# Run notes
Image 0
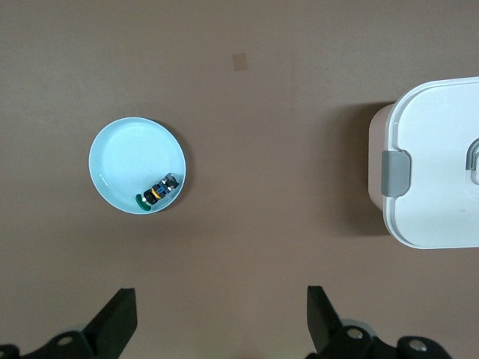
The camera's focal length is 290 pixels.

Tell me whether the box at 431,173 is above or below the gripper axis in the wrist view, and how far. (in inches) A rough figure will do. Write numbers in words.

two inches up

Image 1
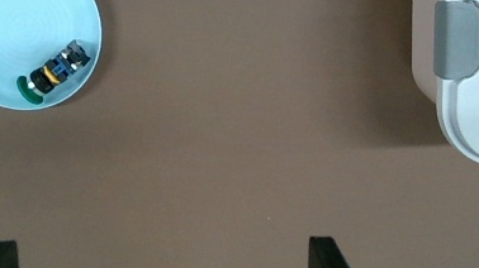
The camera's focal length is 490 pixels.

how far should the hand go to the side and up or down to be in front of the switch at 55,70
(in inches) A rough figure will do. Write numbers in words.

six inches to the left; one inch up

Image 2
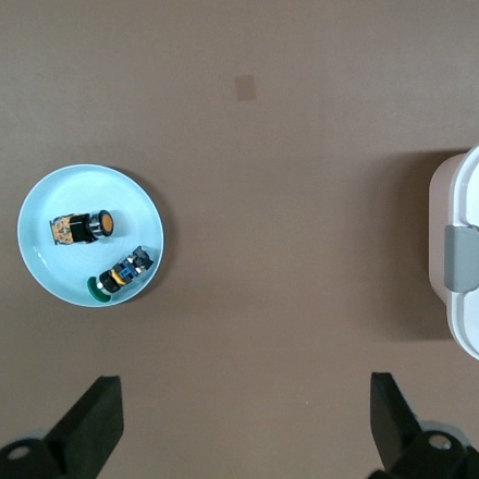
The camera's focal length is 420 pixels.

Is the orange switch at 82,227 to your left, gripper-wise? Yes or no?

yes

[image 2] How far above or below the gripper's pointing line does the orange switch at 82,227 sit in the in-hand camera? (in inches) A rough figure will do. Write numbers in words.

one inch up

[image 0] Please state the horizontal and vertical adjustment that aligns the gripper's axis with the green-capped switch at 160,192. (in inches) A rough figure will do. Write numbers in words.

five inches to the left; zero inches up

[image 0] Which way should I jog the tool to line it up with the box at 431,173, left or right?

right

